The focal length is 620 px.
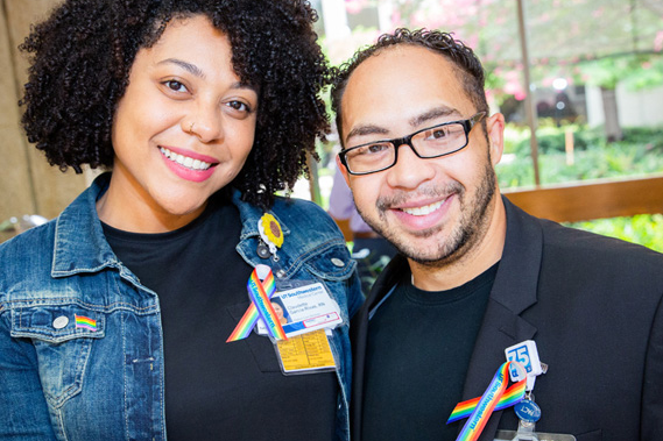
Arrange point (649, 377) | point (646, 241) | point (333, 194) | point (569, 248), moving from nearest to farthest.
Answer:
point (649, 377) < point (569, 248) < point (333, 194) < point (646, 241)

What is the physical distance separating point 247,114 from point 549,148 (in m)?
4.58

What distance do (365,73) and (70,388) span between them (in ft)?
3.34

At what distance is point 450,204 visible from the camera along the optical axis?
1.47 m

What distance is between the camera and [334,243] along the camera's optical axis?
1.77m

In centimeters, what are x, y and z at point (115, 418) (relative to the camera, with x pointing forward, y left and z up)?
(133, 47, -44)

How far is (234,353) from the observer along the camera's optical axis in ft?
4.66

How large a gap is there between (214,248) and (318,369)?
1.37ft

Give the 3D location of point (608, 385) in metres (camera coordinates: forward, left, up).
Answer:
(1.18, -0.52, -0.31)

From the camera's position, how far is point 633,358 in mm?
1163

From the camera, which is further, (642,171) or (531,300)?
(642,171)

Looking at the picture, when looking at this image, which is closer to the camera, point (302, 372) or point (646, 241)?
point (302, 372)

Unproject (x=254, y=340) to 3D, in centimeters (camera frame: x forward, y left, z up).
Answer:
(146, 18, -29)

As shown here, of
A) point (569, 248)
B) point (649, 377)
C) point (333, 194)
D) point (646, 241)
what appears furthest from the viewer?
point (646, 241)

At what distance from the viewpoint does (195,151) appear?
4.72 ft

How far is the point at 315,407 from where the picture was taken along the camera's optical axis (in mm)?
1478

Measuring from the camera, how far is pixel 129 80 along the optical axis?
1540mm

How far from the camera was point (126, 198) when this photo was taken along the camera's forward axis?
1.57 metres

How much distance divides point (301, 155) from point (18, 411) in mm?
1095

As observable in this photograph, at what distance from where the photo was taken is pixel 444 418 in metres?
1.38

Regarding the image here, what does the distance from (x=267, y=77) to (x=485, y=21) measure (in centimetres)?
440

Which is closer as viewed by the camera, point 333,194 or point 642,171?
point 333,194

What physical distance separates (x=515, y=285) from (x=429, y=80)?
53cm
